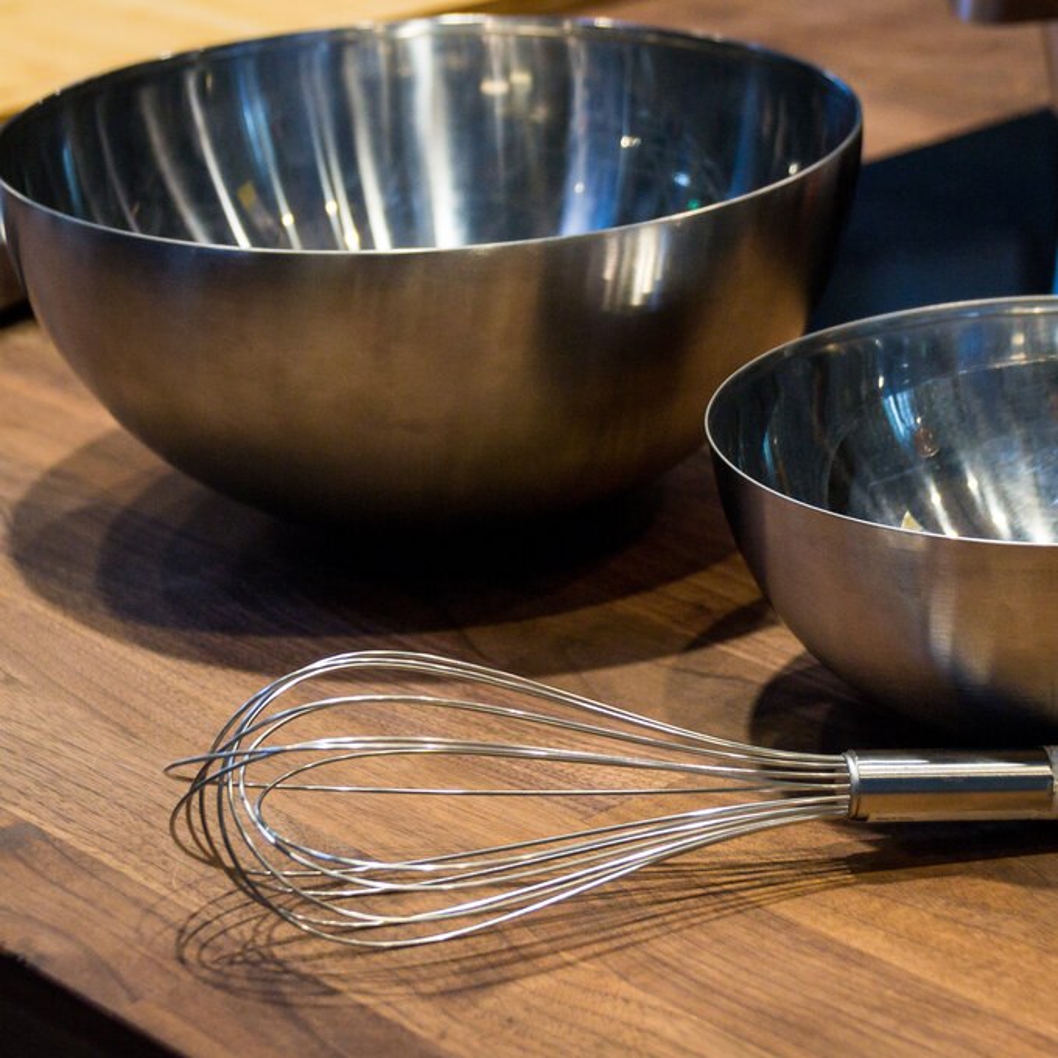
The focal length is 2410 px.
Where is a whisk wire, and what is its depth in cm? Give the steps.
Location: (478, 865)
Endpoints: (179, 809), (847, 786)
Size in the image = sqrt((847 - 179)^2 + (809 - 786)^2) = 668 px
Real size ≈ 16.0 cm
Depth = focal length * real size / size in the image = 2410 * 16.0 / 668 = 57.7 cm
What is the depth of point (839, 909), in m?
0.564
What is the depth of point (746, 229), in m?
0.658
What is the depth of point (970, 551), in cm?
54.1
